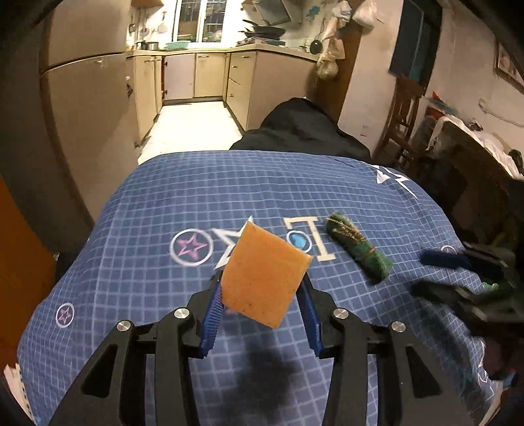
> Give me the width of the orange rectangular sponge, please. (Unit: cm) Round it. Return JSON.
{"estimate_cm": 4}
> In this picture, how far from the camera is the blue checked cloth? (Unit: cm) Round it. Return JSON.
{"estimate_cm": 19}
